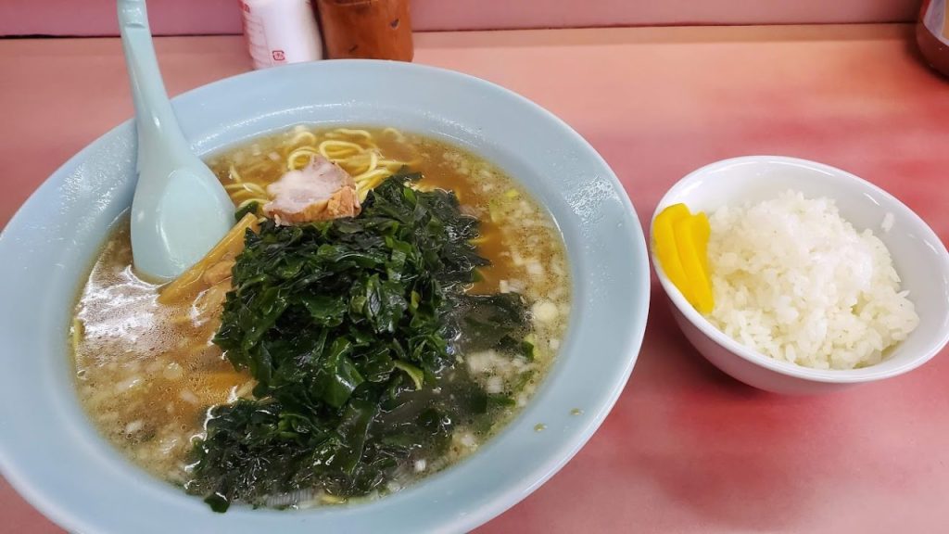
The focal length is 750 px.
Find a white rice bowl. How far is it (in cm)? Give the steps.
Position in the image: (804, 284)
Endpoints: (712, 235), (905, 337)
Apparent size = sqrt((905 - 712)**2 + (337 - 235)**2) = 218 px
Actual size ~ 7.9 cm
Distance = focal length * actual size / apparent size = 750 * 7.9 / 218 = 27.2 cm
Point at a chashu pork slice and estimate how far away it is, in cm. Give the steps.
Position in the image: (312, 194)
Endpoints: (264, 204), (355, 186)
Apparent size = sqrt((355 - 264)**2 + (204 - 186)**2) = 93 px
Actual size ~ 4.0 cm
Distance = focal length * actual size / apparent size = 750 * 4.0 / 93 = 32.3 cm
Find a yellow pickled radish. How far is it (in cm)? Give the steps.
Position in the image: (695, 260)
Endpoints: (689, 217), (702, 312)
Apparent size = sqrt((702 - 689)**2 + (312 - 217)**2) = 96 px
Actual size ~ 3.5 cm
Distance = focal length * actual size / apparent size = 750 * 3.5 / 96 = 27.3 cm
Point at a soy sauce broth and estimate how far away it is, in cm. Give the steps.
Position in the image: (192, 374)
Endpoints: (78, 370), (560, 244)
Apparent size = sqrt((560 - 78)**2 + (370 - 244)**2) = 498 px
Actual size ~ 19.0 cm
Distance = focal length * actual size / apparent size = 750 * 19.0 / 498 = 28.6 cm
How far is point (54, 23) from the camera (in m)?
0.445
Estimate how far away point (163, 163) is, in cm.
30.8
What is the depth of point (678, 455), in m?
0.263
